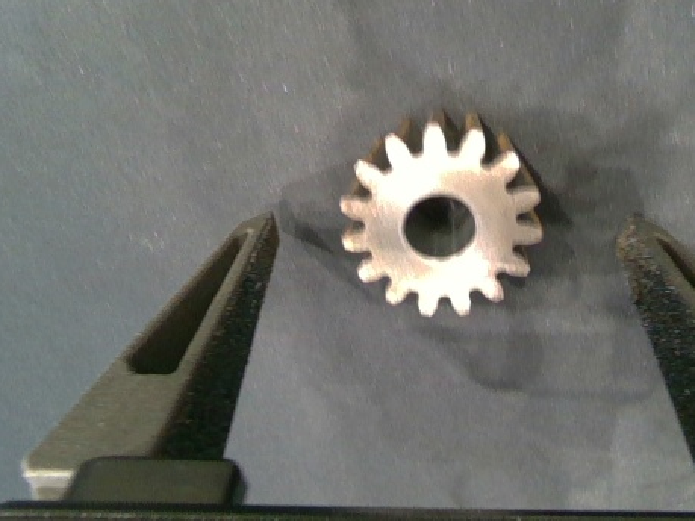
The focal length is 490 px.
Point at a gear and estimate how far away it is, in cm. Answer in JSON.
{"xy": [471, 194], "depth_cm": 10.1}
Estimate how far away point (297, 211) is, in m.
0.13
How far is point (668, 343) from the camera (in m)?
0.10
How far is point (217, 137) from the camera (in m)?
0.12
